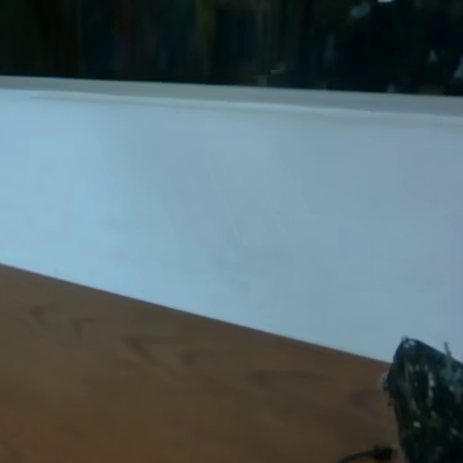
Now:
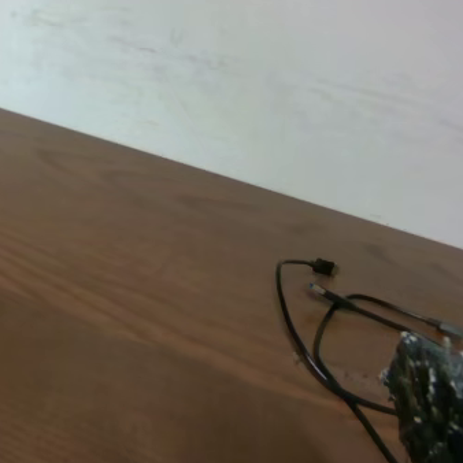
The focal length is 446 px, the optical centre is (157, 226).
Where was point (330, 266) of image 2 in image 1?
[389, 451]
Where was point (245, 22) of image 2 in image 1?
[287, 229]
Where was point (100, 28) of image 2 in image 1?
[169, 234]
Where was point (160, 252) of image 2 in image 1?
[241, 449]
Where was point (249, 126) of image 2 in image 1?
[305, 304]
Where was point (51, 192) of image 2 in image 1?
[147, 389]
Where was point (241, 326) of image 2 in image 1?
out of view
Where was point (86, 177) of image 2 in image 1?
[173, 364]
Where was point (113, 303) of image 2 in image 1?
out of view
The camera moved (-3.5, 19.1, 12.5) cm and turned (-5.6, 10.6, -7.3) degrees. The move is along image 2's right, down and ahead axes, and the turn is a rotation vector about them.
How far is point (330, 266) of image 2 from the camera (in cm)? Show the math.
Same point in image 1: (389, 451)
Lens distortion: small
With the camera's turn undone = (389, 451) rotated by (5.6, -10.6, 7.3) degrees = (261, 405)
Shift in y = 405 − 266 = 139 px
Pixels from centre = 405 − 226 = 179 px
Depth = (focal length × move down − pixels from centre × move ahead) / shift = (446 × 19.1 − 179 × 12.5) / 139 = (8518.6 − 2237.5) / 139 = 6281.1 / 139 = 45.2 cm
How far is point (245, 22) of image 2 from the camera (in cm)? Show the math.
Same point in image 1: (287, 229)
Lens distortion: small
With the camera's turn undone = (287, 229) rotated by (5.6, -10.6, 7.3) degrees = (203, 197)
Shift in y = 197 − 22 = 175 px
Pixels from centre = 197 − 226 = -29 px
Depth = (focal length × move down − pixels from centre × move ahead) / shift = (446 × 19.1 − (-29) × 12.5) / 175 = (8518.6 − (-362.5)) / 175 = 8881.1 / 175 = 50.7 cm
